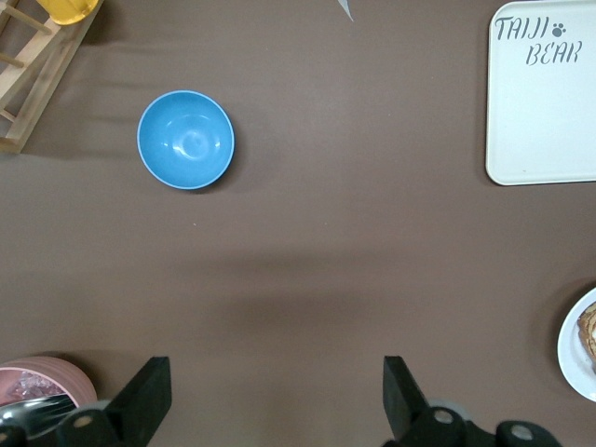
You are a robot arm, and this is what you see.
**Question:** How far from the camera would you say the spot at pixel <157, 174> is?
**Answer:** Around 51.1 cm.

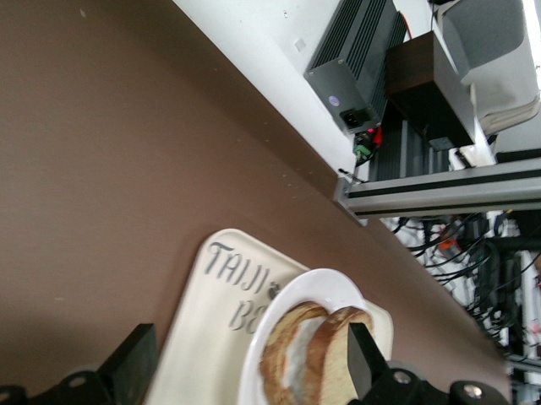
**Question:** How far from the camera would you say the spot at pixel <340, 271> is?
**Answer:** Around 44.8 cm.

